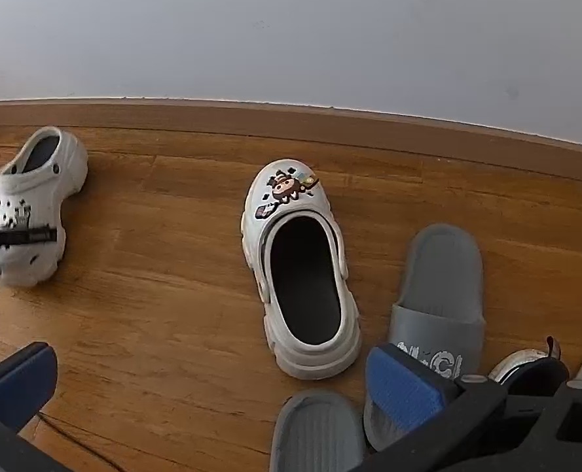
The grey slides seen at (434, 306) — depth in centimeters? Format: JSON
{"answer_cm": 48.8}
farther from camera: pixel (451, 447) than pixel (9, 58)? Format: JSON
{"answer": false}
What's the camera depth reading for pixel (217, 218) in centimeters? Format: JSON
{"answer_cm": 58.3}
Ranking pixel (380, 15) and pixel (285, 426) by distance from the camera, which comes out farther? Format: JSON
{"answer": "pixel (380, 15)"}
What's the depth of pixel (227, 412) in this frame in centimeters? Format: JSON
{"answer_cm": 44.7}
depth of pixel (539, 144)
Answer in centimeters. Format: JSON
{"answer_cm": 57.8}
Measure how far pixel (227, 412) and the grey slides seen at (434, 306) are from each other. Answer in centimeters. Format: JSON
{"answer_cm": 23.4}
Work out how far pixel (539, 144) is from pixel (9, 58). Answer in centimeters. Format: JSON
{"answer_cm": 81.3}
